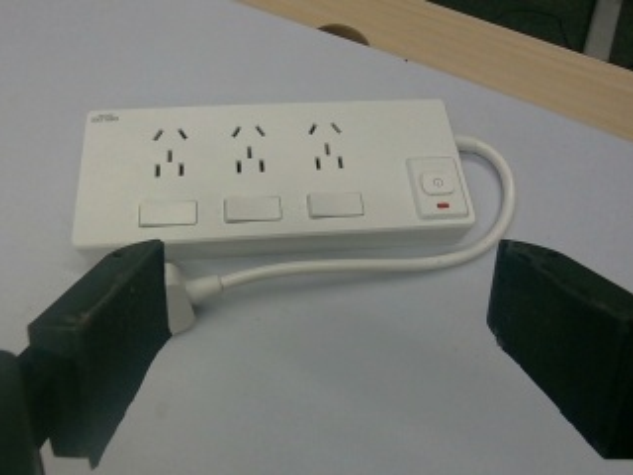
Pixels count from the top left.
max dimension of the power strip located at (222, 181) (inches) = 8.2
